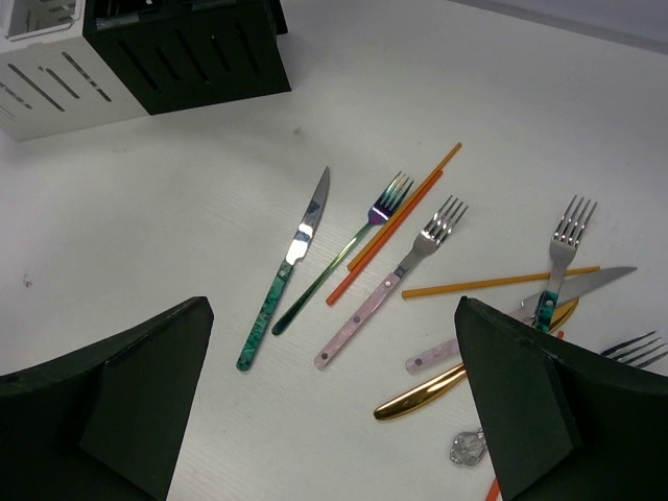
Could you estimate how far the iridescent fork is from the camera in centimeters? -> 42.2 cm
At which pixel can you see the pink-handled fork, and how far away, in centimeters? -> (386,287), 39.7 cm
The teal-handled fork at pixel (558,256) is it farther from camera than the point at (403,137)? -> No
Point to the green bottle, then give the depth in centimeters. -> This photo doesn't show any green bottle.
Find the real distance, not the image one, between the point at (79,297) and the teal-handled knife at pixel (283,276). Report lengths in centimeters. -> 23.2 cm
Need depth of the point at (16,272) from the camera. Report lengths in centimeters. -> 47.1 cm
